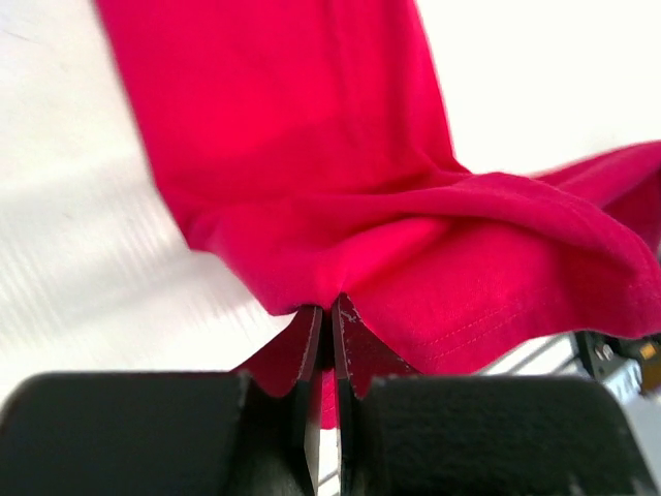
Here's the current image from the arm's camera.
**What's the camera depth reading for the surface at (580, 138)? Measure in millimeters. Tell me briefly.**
The surface at (580, 138) has a depth from the camera of 344mm.

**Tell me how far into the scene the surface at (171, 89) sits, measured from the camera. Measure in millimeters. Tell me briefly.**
Relative to the camera, the surface at (171, 89) sits at a depth of 220mm.

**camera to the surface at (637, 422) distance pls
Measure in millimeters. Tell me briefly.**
The surface at (637, 422) sits 414mm from the camera.

